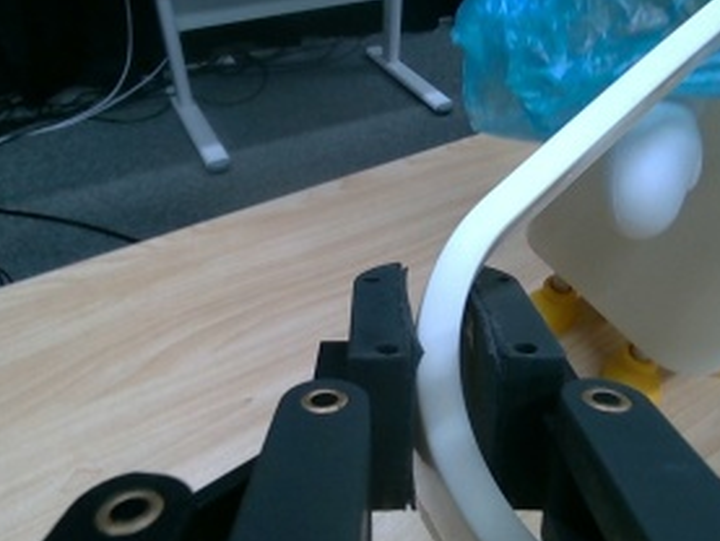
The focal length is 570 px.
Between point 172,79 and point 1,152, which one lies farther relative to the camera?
point 172,79

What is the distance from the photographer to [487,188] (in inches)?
19.90

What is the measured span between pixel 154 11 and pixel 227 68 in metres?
0.326

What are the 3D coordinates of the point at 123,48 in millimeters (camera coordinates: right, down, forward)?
(-742, -698, 1801)

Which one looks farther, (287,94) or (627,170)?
(287,94)

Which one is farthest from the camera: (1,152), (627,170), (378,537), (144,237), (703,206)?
(1,152)

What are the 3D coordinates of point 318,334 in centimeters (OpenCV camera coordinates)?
(-2.8, 4.4, 39.0)

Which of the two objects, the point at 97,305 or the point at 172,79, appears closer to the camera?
the point at 97,305

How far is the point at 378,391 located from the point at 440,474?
15 mm

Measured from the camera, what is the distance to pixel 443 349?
0.291ft

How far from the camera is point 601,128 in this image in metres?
0.108

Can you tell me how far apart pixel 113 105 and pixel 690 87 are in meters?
1.939

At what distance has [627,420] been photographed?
0.067m

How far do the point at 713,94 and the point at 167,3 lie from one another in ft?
5.530

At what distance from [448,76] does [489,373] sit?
2.081 m

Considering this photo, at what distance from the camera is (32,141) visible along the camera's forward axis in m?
1.678

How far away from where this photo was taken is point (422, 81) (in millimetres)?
1914

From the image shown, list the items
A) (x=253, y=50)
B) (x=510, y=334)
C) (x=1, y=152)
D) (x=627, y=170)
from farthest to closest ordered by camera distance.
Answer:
(x=253, y=50) > (x=1, y=152) > (x=627, y=170) > (x=510, y=334)

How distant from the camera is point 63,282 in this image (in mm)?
421

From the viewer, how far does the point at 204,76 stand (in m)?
1.980

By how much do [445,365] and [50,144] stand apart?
73.61 inches

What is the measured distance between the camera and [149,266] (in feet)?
1.422

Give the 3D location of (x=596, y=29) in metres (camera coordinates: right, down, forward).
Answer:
(0.083, -0.085, 0.197)
